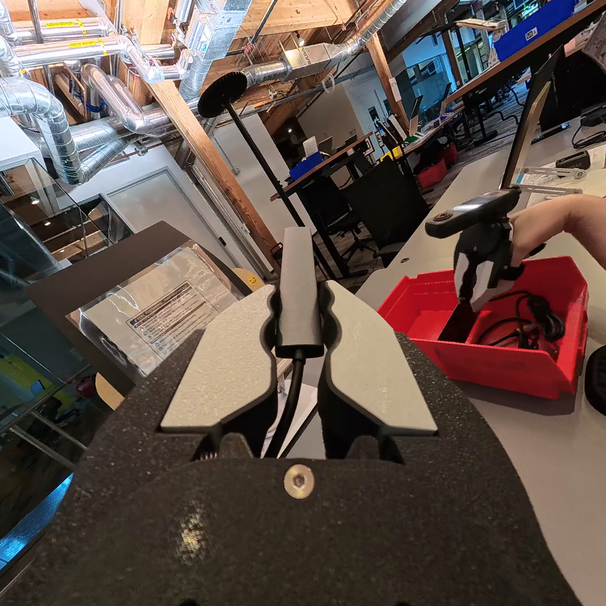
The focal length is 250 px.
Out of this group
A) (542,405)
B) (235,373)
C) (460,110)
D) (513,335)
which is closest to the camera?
(235,373)

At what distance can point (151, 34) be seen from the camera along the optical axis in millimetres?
2287

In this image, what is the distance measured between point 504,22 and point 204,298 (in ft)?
9.208

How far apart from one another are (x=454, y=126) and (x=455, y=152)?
1039 mm

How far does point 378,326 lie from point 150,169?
4563mm

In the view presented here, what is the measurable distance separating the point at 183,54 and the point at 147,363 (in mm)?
3182

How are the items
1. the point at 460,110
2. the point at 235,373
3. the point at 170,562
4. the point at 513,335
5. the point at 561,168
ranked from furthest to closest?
the point at 460,110
the point at 561,168
the point at 513,335
the point at 235,373
the point at 170,562

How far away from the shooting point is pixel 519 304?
1.535 ft

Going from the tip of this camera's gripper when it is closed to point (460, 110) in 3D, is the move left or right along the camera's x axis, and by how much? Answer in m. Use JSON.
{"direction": "right", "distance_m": 2.743}

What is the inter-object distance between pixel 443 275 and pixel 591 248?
224 millimetres

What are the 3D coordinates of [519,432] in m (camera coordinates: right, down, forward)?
(0.283, 0.169, 0.333)

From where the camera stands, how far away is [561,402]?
0.335 meters

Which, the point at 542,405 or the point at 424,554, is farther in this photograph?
the point at 542,405

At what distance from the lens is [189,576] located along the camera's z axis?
38mm

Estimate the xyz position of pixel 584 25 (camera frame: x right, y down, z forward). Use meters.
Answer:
(1.233, -1.217, 1.114)

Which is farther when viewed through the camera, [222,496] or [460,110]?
[460,110]

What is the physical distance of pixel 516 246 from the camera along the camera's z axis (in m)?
0.366

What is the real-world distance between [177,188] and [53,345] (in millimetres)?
3463

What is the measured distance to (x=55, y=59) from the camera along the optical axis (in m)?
1.916

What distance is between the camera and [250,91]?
186.17 inches

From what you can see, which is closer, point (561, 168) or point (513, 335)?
point (513, 335)

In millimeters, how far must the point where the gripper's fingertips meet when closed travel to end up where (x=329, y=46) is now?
6382

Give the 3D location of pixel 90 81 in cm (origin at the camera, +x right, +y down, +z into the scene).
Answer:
(-203.5, -211.7, 243.4)

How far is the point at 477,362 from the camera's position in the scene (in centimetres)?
37.5

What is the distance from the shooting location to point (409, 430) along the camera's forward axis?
0.063 meters

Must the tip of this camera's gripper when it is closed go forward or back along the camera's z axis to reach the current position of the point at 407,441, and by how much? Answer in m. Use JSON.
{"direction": "back", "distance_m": 0.084}

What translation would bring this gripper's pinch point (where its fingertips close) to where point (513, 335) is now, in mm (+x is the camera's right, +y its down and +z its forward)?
(364, 64, 295)
